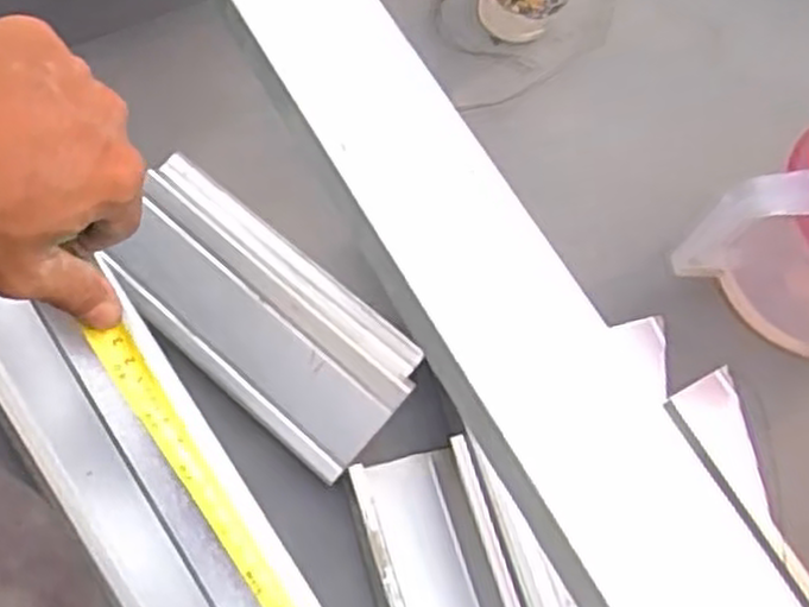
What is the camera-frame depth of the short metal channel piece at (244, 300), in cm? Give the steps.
Opposite edges: (146, 177), (409, 396)
True size across the line of sight ≈ 21.5 cm
Size in the image = √((409 - 146)² + (396 - 177)²) = 342 px
Focal length ≈ 890 px
Depth = focal length × true size / size in the image = 890 × 21.5 / 342 = 56.0 cm
